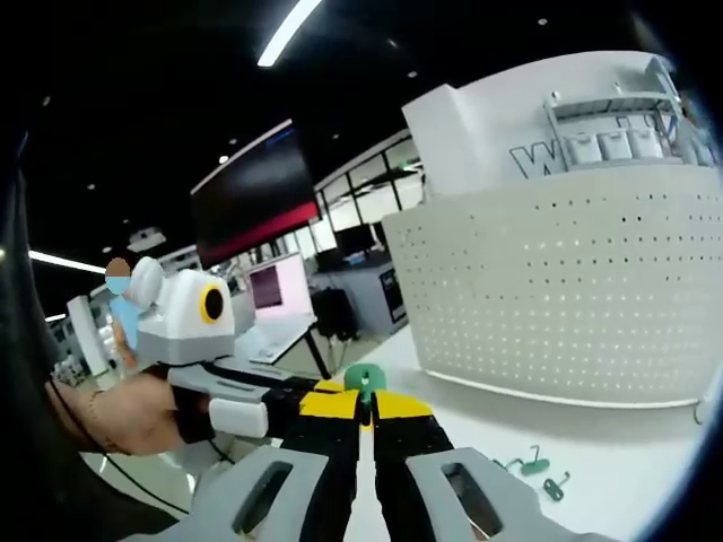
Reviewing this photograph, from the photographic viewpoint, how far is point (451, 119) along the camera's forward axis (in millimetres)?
2139

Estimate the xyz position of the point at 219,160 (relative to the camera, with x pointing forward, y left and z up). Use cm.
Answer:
(245.8, 193.6, 157.9)

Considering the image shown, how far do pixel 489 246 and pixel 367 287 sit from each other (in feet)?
7.437

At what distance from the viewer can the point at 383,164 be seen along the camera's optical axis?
12.717 ft

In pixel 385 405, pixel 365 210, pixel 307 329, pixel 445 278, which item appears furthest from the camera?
pixel 365 210

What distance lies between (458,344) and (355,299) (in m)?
2.340

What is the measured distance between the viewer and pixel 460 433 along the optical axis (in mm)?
326

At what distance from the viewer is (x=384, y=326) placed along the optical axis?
261.0cm

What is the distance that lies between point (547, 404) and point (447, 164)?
269.5 centimetres

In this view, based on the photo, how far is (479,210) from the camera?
313mm

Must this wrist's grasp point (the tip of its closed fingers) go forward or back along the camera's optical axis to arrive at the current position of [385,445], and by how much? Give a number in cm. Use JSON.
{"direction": "back", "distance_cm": 6.6}

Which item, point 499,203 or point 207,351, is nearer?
point 207,351

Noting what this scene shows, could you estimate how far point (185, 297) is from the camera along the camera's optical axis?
0.396ft

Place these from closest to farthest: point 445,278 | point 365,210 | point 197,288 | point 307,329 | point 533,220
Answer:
1. point 197,288
2. point 533,220
3. point 445,278
4. point 307,329
5. point 365,210

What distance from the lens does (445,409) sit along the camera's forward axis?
0.395 meters

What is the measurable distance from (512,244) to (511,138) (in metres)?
2.610

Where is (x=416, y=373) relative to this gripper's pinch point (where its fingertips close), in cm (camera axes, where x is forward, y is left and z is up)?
(41.4, -11.1, -17.1)

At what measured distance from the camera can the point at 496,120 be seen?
1939 millimetres

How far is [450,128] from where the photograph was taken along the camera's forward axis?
7.211ft

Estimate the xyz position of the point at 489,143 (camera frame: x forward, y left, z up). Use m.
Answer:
(2.135, -1.407, 1.545)

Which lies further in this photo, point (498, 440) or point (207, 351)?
point (498, 440)

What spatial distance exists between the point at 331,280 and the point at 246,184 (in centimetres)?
225.1

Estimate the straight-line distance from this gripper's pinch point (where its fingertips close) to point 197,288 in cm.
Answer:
13.2

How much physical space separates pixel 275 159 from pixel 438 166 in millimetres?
2379

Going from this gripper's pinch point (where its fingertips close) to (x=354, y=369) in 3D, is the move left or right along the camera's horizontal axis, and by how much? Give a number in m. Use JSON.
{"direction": "left", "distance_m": 0.018}

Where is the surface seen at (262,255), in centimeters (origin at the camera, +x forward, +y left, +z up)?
(350.3, 161.4, 37.7)

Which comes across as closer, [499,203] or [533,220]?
[533,220]
